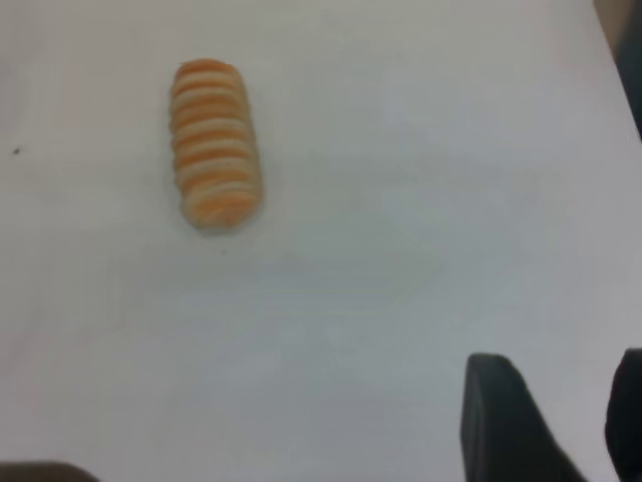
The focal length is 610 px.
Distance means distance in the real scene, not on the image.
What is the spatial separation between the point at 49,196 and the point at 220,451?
236 millimetres

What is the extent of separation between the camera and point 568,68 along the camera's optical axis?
0.54 metres

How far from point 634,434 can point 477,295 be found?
1.093 ft

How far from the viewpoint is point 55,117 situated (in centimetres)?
50.5

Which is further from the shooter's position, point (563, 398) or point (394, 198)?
point (394, 198)

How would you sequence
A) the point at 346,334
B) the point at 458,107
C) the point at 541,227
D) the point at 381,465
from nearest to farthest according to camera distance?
1. the point at 381,465
2. the point at 346,334
3. the point at 541,227
4. the point at 458,107

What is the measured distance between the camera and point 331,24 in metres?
0.56

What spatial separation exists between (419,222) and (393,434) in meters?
0.16

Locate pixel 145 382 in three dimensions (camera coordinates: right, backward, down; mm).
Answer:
(-114, -413, 91)

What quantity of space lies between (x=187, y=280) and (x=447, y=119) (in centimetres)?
25.3

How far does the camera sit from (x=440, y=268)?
45.4cm

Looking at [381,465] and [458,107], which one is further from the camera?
[458,107]

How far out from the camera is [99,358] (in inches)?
16.49

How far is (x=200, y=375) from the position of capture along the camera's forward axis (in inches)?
16.35

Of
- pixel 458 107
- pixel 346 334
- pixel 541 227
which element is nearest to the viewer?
pixel 346 334

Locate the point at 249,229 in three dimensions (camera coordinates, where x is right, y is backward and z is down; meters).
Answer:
(-0.051, -0.465, -0.013)

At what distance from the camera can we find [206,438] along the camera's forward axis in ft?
1.30

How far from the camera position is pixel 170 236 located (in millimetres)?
460

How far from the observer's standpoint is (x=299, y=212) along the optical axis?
1.549ft

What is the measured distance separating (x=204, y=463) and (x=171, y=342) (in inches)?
3.31

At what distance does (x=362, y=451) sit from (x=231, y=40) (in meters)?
0.36

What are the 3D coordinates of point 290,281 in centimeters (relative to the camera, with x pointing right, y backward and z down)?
(-1.8, -44.7, 2.6)

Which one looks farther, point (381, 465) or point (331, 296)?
point (331, 296)
